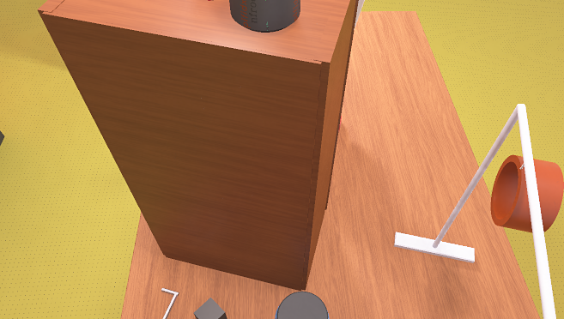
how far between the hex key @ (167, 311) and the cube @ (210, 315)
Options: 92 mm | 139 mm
92 mm
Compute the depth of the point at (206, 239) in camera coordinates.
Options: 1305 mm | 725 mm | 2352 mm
725 mm
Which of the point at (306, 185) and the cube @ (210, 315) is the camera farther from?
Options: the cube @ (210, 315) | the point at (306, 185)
the cube @ (210, 315)
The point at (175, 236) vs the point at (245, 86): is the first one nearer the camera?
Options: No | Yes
No
